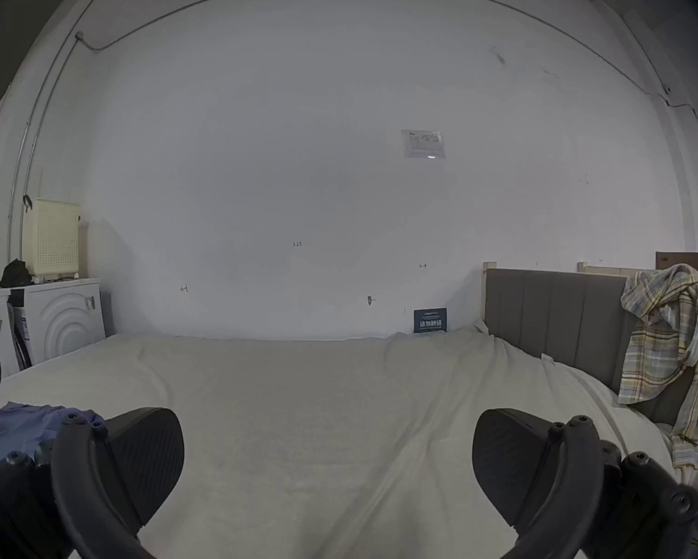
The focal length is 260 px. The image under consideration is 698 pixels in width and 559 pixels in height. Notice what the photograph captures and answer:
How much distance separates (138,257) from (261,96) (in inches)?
46.33

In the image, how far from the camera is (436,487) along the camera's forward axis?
31.8cm

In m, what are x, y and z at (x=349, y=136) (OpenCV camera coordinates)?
(0.015, -0.732, 1.213)

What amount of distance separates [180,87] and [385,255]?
66.24 inches

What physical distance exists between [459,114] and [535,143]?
55.9 centimetres

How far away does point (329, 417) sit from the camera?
0.543m

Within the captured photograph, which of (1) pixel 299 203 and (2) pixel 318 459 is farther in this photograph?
(1) pixel 299 203

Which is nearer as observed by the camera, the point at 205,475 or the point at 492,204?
the point at 205,475

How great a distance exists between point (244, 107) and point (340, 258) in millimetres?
1014

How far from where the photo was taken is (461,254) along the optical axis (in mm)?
1263

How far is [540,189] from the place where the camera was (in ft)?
4.125

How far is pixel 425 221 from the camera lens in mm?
1251

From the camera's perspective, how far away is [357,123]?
3.967 feet

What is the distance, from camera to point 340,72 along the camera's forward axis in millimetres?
1179

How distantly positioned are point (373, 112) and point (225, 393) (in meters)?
1.423

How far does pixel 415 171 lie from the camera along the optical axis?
1236 millimetres

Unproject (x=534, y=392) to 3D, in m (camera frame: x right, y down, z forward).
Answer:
(0.484, 0.284, 0.525)

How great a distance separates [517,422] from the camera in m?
0.065

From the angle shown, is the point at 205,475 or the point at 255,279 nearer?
the point at 205,475

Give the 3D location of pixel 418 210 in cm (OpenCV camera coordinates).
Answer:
(34.9, -34.2, 124.8)

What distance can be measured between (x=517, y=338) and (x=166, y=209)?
183.0 cm
